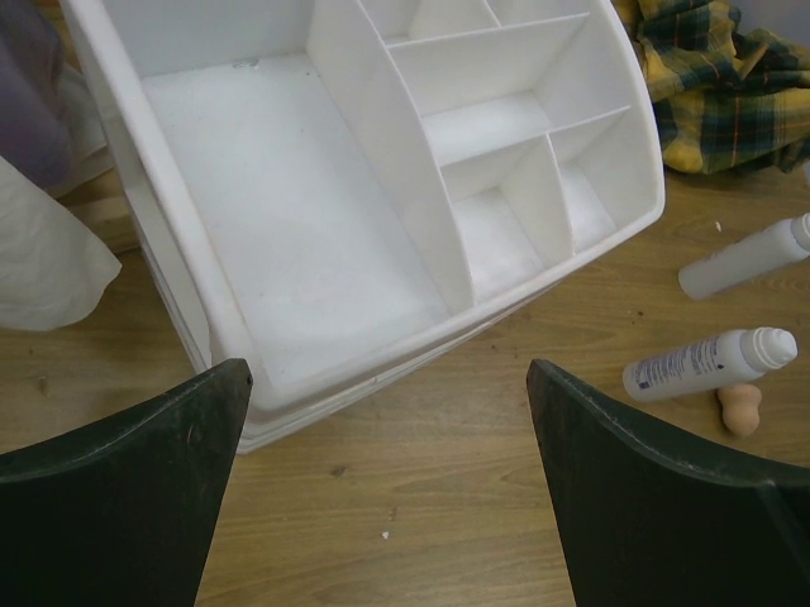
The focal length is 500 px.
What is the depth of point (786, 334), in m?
0.375
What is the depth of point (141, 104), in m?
0.156
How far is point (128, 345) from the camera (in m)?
0.361
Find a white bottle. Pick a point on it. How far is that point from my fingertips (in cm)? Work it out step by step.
Where the fingertips would meet: pixel (387, 372), depth ≈ 14.9 cm
White bottle: pixel (735, 357), depth ≈ 39.4 cm
Forward = object depth − fingertip depth = 39.4 − 14.9 = 24.5 cm
Right of the fingertips ≈ 26.9 cm
Down from the fingertips ≈ 2.0 cm
Straight-line distance = √(forward² + right² + down²) = √(24.5² + 26.9² + 2.0²) = 36.4 cm
